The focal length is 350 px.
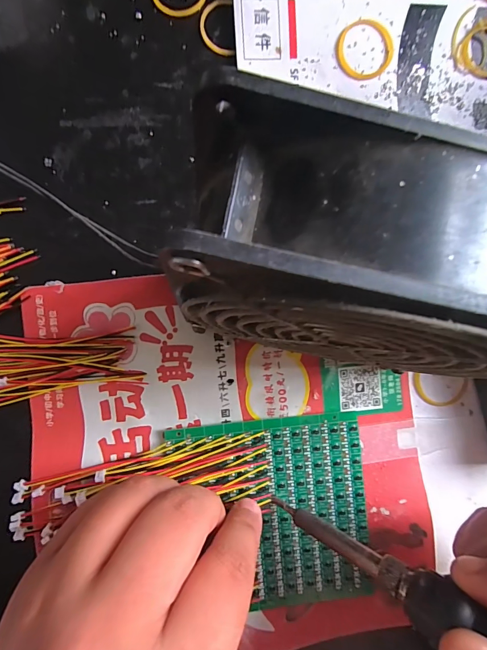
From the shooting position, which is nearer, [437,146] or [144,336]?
[437,146]

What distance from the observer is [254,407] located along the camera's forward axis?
0.188 m

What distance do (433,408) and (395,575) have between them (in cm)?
9.5

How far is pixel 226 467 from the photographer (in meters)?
0.180

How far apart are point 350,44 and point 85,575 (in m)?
0.270

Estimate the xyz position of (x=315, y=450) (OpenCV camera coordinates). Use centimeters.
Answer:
(3.8, 6.6, 18.5)

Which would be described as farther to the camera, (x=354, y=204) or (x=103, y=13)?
(x=103, y=13)

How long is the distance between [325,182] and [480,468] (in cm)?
20.1

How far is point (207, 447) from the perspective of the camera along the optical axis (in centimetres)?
18.0

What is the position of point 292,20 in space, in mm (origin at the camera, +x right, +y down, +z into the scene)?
(27, -164, 190)

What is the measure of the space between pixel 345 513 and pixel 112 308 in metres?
0.161

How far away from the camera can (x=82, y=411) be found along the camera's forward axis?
0.180 m

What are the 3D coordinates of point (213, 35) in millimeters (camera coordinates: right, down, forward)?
(-17, -158, 193)

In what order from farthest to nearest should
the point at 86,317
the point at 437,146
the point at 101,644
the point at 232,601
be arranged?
1. the point at 86,317
2. the point at 232,601
3. the point at 101,644
4. the point at 437,146

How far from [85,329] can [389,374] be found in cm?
16.4

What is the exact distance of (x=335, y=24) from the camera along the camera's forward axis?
19.2 cm

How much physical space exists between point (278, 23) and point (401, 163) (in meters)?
0.172

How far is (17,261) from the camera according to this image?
180mm

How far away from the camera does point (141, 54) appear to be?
190mm

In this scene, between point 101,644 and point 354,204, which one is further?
point 101,644

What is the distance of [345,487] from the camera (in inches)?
7.26

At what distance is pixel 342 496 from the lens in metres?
0.184

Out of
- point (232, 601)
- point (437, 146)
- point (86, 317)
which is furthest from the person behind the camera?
point (86, 317)
